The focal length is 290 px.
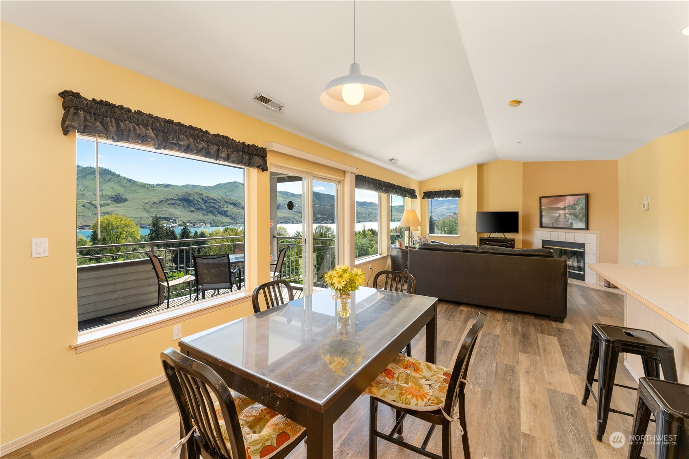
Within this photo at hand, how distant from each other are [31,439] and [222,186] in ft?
7.14

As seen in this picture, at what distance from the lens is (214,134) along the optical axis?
8.32 feet

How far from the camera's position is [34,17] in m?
1.58

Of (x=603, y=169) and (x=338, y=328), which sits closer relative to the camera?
(x=338, y=328)

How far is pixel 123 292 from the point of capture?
3.05 m

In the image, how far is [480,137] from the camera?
5.07 meters

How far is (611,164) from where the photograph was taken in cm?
562

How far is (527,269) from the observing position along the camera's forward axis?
3723mm

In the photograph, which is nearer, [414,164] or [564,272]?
[564,272]

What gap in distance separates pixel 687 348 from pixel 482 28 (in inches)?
98.0

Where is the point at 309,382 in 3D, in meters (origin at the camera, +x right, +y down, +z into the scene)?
(-0.12, 0.54, 1.01)

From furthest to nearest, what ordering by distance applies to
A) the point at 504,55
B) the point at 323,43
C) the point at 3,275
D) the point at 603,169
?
1. the point at 603,169
2. the point at 504,55
3. the point at 323,43
4. the point at 3,275

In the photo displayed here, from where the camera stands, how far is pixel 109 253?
102 inches

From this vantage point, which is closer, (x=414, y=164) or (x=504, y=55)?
(x=504, y=55)

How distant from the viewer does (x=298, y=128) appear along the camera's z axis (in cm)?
339

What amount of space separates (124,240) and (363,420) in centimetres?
228

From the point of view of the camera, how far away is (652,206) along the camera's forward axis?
423 cm

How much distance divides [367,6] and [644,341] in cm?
258

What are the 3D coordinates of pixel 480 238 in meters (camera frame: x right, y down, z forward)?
(3.32, 0.22, 7.04)

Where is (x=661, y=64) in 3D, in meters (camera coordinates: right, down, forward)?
(2.50, -1.31, 2.28)

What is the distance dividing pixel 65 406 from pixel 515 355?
3.50m

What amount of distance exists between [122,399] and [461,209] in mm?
7139

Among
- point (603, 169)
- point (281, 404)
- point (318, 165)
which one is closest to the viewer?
point (281, 404)
